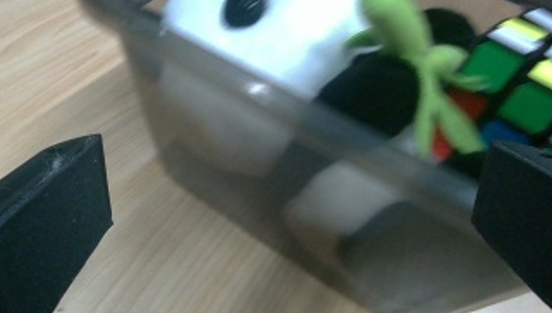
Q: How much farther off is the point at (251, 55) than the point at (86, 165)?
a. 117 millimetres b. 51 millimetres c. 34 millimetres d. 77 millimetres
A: d
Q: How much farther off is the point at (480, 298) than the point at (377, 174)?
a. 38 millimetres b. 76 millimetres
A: a
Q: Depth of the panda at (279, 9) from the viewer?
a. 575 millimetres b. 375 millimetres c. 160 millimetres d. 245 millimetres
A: c
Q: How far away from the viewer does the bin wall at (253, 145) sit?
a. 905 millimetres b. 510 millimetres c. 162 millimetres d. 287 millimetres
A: c
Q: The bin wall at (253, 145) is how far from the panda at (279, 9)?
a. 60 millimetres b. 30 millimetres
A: a
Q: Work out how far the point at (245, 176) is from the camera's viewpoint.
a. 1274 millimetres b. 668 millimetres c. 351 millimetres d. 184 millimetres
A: d
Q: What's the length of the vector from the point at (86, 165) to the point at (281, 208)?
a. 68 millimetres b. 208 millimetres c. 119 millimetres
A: c
